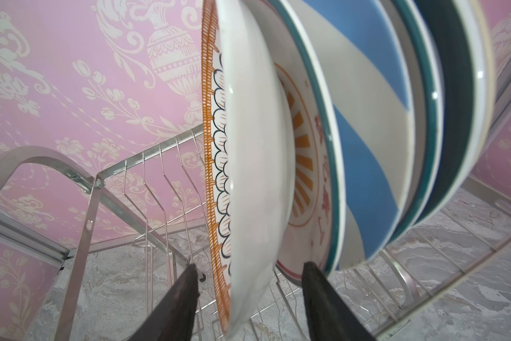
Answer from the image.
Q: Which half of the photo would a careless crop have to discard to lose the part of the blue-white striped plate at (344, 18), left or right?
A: right
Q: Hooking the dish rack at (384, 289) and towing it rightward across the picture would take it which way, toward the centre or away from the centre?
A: away from the centre
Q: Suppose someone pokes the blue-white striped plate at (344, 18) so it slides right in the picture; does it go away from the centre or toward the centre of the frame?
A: away from the centre
